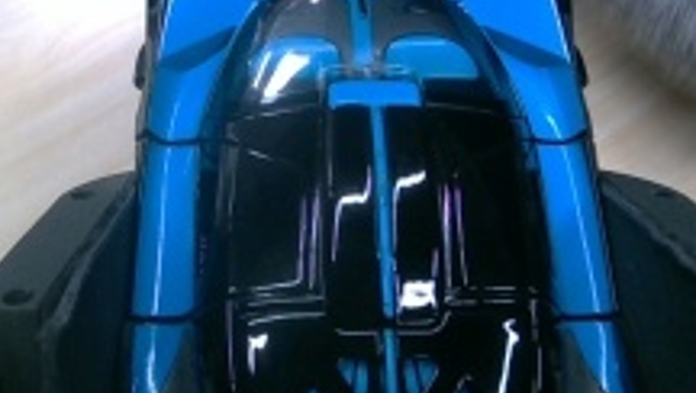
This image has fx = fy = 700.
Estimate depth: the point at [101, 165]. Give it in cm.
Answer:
19.0 centimetres
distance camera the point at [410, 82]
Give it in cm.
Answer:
8.5 centimetres
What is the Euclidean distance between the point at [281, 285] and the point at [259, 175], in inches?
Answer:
0.5 inches
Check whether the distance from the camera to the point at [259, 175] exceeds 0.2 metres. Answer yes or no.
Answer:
no
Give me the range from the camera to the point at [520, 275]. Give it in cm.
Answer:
8.0 centimetres
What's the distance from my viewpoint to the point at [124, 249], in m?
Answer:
0.082 metres
